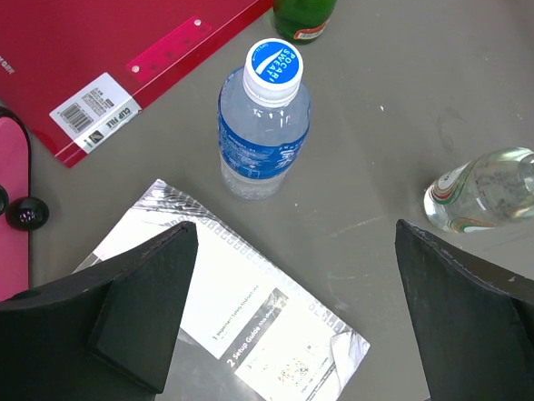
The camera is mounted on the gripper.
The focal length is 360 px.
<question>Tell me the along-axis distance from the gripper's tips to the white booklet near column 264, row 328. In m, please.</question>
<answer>0.027 m</answer>
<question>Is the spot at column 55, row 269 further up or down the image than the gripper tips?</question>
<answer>Down</answer>
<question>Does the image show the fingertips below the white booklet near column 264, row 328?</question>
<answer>No</answer>
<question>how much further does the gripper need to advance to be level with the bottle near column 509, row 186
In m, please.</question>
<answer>0.095 m</answer>
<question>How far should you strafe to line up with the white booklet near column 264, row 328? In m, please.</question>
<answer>Left 0.027 m</answer>
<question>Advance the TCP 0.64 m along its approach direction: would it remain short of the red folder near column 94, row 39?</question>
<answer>No</answer>
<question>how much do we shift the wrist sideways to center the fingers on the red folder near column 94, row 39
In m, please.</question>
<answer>Left 0.216 m</answer>
